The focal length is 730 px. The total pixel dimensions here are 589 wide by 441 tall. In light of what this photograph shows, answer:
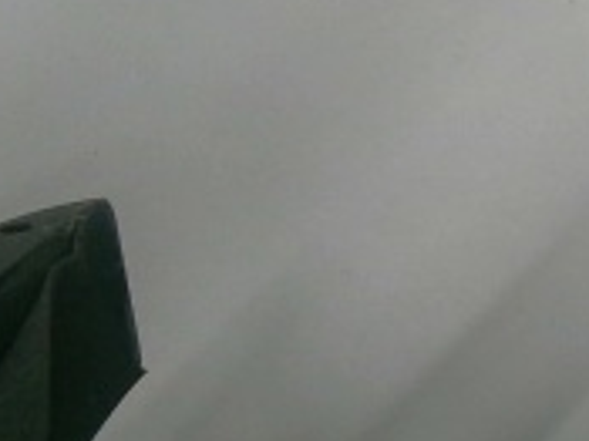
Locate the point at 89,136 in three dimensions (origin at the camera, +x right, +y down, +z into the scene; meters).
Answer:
(-0.032, -0.013, 0.131)

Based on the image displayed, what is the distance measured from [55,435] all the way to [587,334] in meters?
0.090

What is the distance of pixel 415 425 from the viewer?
124 mm

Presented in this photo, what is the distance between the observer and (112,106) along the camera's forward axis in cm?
13.2

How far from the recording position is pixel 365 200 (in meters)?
0.130

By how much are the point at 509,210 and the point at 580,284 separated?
0.019m

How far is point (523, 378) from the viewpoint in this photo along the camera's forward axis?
125 mm

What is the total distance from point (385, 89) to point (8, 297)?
0.260ft

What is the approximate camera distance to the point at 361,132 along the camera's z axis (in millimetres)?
131

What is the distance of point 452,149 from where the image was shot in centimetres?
13.1

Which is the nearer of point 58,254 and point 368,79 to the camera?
point 58,254

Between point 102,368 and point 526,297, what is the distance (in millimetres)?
74

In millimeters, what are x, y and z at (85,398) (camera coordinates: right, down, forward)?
(-22, 19, 84)

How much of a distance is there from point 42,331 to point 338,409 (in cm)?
6.1

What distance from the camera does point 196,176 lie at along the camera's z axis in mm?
130

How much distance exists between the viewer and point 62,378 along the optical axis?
0.261 feet

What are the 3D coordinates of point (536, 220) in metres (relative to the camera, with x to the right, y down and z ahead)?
(0.044, 0.000, 0.129)

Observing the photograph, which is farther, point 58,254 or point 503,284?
point 503,284

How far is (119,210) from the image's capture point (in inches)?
5.08

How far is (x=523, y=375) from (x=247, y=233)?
0.054m
